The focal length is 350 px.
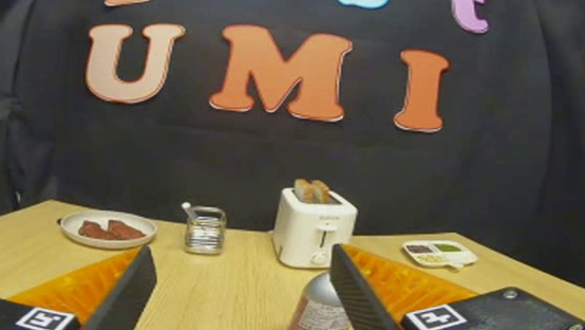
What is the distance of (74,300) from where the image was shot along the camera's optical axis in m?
0.09

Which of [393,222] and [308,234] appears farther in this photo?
[393,222]

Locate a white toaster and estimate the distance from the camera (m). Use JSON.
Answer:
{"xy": [313, 228], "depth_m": 0.656}

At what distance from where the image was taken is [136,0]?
0.81 metres

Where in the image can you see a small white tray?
[440, 253]

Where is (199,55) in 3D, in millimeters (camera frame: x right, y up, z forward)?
(-243, 332, 850)

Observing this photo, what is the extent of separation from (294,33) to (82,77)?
629 mm

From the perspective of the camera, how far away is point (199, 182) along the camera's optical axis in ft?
2.99

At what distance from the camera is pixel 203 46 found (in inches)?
33.32

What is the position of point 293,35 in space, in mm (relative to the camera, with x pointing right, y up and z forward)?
(11, 390, 859)

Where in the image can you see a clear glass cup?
[204, 231]

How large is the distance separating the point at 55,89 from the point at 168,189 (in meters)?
0.50

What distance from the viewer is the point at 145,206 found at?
91.6cm

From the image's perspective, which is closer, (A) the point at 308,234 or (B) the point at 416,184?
(A) the point at 308,234

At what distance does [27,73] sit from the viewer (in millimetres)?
801

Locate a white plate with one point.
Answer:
(107, 230)

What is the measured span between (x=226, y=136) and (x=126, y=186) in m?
0.34

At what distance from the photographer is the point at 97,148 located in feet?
2.90

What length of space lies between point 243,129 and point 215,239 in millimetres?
352

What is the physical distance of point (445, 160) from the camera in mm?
942
